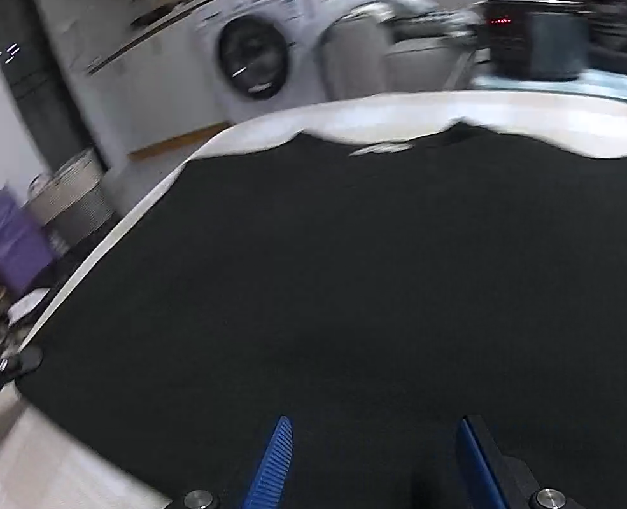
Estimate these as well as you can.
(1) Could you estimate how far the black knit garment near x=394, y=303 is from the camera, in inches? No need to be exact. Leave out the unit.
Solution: 9
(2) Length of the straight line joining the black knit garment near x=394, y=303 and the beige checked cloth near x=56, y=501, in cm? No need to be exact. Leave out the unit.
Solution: 28
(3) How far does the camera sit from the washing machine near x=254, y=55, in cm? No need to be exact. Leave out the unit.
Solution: 190
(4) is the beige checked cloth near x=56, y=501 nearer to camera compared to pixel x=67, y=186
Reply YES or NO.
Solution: YES
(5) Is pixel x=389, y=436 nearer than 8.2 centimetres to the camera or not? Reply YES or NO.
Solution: NO
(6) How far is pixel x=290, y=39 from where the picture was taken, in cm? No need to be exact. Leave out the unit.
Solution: 176
